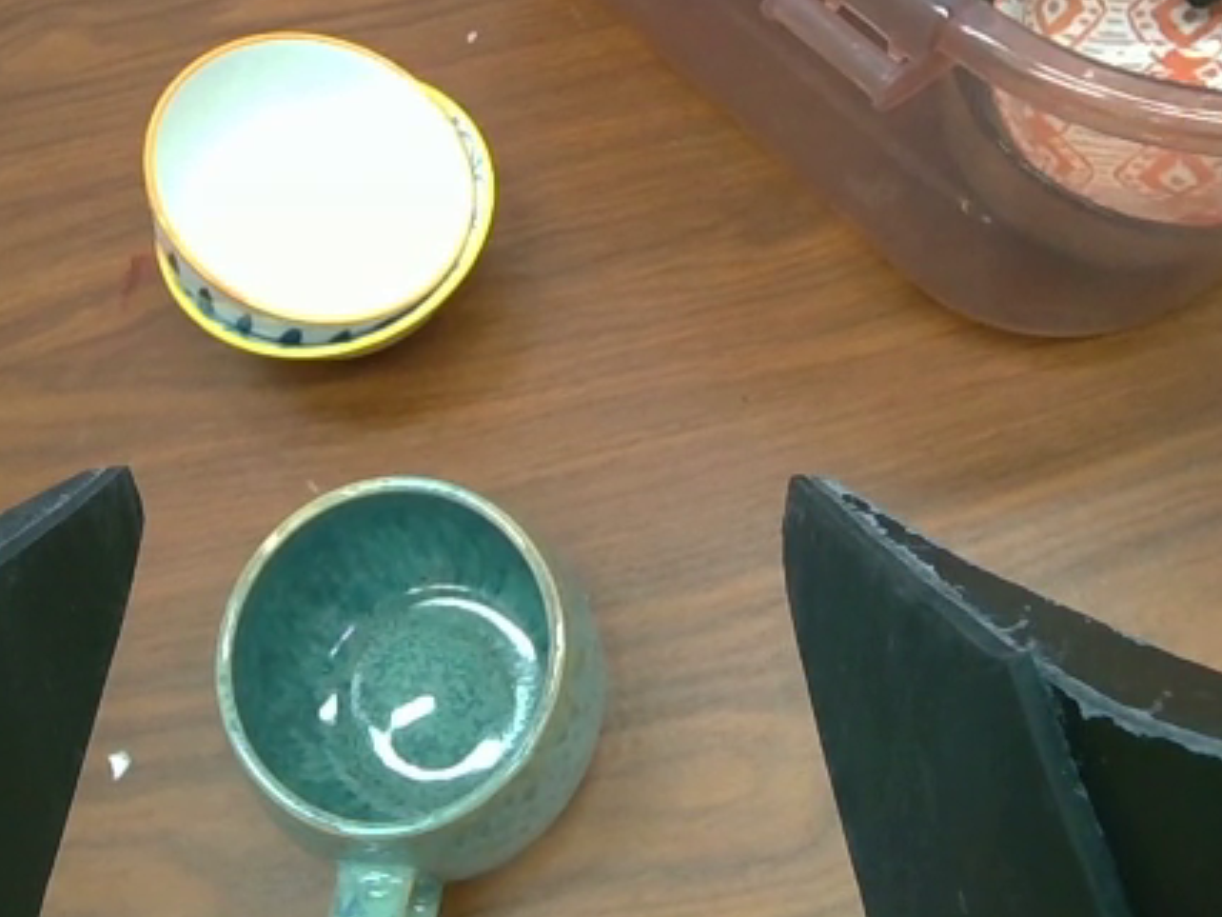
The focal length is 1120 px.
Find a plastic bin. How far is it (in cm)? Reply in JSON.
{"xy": [857, 58], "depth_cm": 28.6}
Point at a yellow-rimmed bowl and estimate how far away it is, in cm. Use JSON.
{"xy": [209, 309], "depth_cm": 36.6}
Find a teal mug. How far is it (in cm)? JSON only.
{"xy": [406, 672], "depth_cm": 35.2}
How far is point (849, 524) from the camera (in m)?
0.122
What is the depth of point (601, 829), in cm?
33.6
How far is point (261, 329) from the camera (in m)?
0.364
